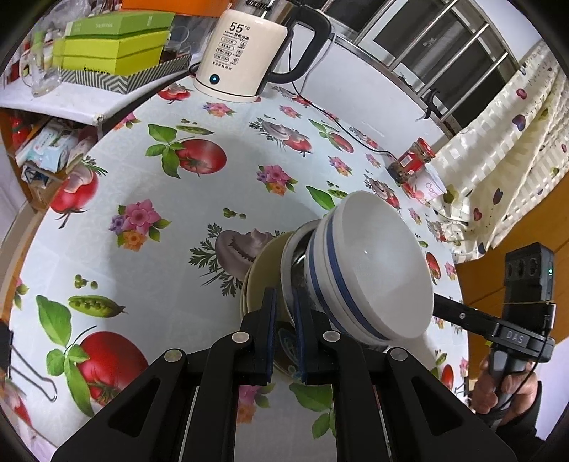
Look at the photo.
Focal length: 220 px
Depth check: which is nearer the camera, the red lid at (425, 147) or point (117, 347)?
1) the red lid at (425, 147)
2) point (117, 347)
2
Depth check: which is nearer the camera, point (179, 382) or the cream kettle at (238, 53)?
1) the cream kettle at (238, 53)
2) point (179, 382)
2
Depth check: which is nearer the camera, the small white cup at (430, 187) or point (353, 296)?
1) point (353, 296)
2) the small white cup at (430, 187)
1
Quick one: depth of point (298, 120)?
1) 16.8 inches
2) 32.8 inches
1
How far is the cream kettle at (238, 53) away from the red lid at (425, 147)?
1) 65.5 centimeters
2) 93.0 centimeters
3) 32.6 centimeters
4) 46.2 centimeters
4
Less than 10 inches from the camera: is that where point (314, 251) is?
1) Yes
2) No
1
